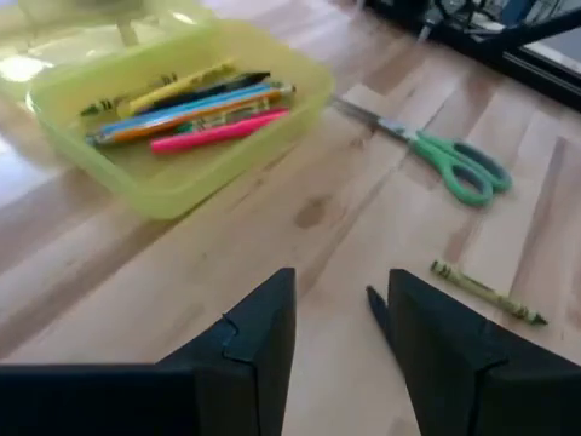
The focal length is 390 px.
<question>Suppose the image is cut in two down the middle and only the left piece is saved. Is the green-handled scissors located at (462, 164) in the saved piece?
[1] no [2] yes</question>
<answer>1</answer>
<question>Of the two ends of the x-interval covering the black pen located at (248, 79) and the green-handled scissors located at (462, 164), which, right or left, is set by the green-handled scissors located at (462, 164)?
[1] right [2] left</question>
<answer>1</answer>
<question>In a 180-degree rotated copy of this photo, is the gripper to the right of the black pen located at (248, 79)?
[1] no [2] yes</question>
<answer>1</answer>
